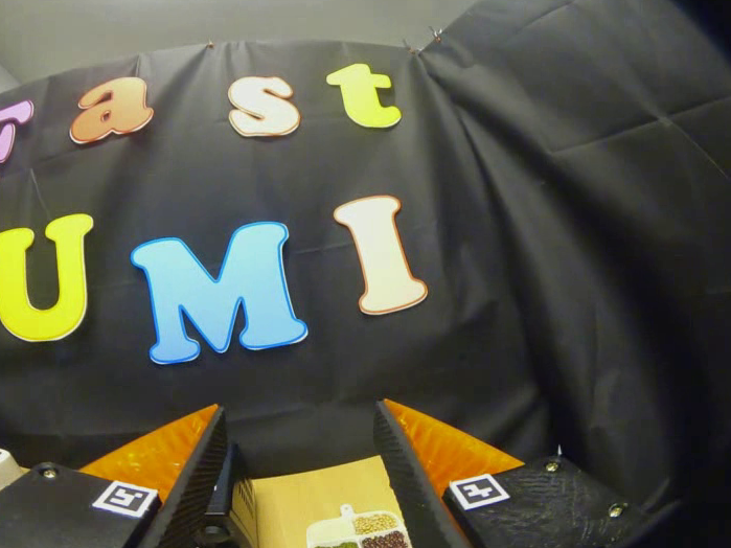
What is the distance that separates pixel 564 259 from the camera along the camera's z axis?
68.5 cm

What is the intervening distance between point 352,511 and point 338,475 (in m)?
0.139

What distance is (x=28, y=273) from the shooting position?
45.9 cm

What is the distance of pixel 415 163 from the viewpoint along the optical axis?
2.840 ft

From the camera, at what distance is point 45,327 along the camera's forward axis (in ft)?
1.524

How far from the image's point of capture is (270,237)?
689 millimetres

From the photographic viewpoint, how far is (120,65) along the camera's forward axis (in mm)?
583

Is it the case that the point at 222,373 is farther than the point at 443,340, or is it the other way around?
the point at 443,340

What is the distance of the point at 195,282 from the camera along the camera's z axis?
0.617 m

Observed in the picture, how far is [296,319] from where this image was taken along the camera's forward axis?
0.678m

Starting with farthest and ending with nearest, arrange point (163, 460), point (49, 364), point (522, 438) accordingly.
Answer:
point (522, 438)
point (49, 364)
point (163, 460)

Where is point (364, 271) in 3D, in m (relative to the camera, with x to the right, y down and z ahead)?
(-0.002, -0.006, 0.744)

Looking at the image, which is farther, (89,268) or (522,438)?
(522,438)

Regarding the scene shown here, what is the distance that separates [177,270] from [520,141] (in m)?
0.898

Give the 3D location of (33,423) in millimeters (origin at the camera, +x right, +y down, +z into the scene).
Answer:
(-727, 415, 402)

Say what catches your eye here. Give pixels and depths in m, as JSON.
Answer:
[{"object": "oven", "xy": [232, 517], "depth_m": 0.293}]

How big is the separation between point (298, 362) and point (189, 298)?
0.271 metres

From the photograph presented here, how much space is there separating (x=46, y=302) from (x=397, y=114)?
1086 mm
